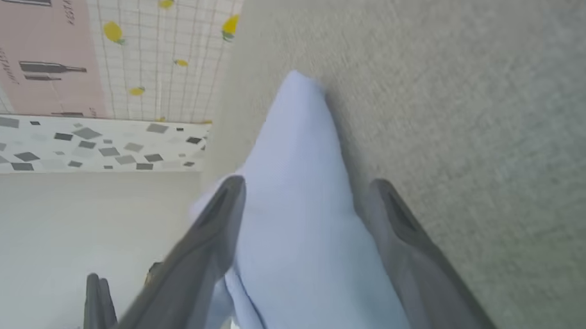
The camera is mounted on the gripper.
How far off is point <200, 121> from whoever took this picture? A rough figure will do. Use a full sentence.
The z-distance from the camera to point <200, 121> is 48 inches.

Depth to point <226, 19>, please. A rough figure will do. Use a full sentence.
In camera coordinates, point <226, 19> has a depth of 32 inches.

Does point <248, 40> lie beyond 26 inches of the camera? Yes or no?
No.

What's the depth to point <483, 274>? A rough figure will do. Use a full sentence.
Along the camera's viewing axis, point <483, 274> is 4 inches out.

